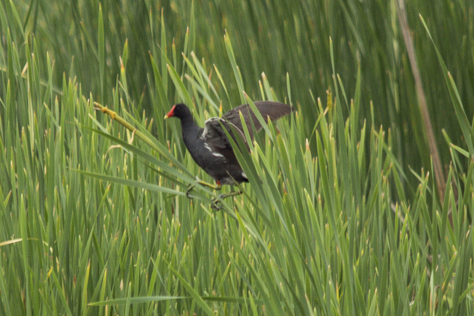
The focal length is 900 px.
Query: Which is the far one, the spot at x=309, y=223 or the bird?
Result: The bird
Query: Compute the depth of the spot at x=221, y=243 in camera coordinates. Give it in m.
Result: 2.19 m
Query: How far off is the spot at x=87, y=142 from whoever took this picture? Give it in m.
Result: 2.11 m
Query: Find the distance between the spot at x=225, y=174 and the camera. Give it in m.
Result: 2.05 m
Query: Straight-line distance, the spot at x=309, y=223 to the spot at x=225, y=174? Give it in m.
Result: 0.40 m
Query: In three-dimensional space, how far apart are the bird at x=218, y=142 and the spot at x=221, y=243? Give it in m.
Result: 0.27 m
